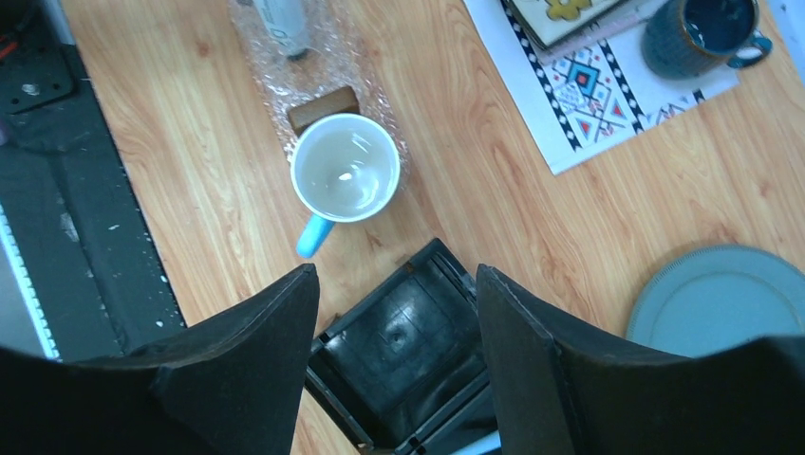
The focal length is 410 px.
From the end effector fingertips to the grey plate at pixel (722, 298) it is 43.9cm.
